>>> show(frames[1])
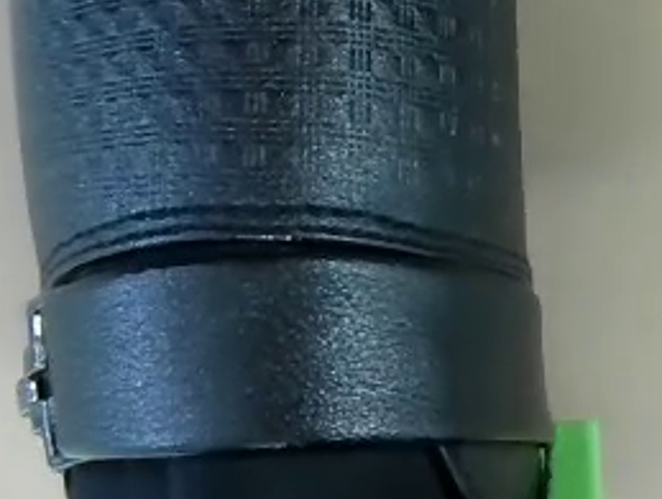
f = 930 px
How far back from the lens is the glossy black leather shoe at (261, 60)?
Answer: 10.4 centimeters from the camera.
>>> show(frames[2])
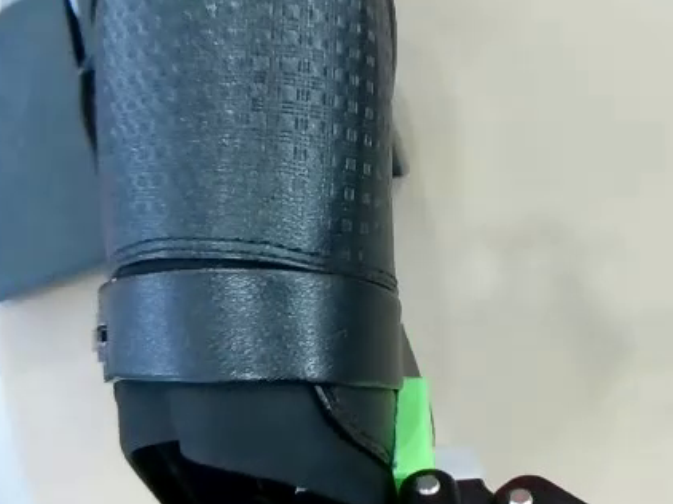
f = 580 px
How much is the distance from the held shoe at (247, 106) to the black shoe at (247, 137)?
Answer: Looks like 0.6 centimeters.
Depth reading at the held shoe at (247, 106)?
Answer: Close to 10.2 centimeters.
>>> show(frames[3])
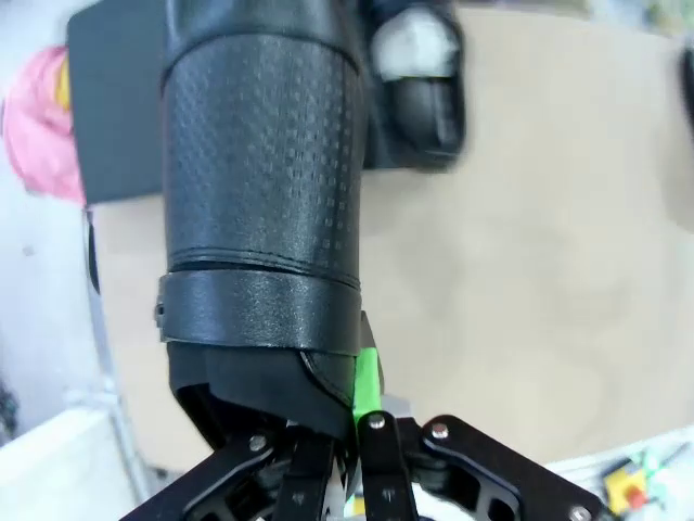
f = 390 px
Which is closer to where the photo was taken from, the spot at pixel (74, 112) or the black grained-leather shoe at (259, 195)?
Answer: The black grained-leather shoe at (259, 195), it seems.
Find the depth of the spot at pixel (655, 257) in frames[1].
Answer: About 17.8 centimeters.
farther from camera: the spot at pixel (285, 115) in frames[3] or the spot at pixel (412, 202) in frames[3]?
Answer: That's the spot at pixel (412, 202) in frames[3].
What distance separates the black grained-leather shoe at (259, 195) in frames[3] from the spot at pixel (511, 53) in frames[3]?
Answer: Approximately 44.7 centimeters.
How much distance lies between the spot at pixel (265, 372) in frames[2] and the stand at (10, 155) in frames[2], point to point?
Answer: roughly 46.3 centimeters
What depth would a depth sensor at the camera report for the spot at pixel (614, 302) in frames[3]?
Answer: 42.2 centimeters.
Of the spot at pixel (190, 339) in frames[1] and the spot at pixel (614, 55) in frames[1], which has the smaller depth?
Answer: The spot at pixel (190, 339) in frames[1] is closer to the camera.
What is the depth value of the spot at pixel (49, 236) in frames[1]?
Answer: About 11.9 centimeters.
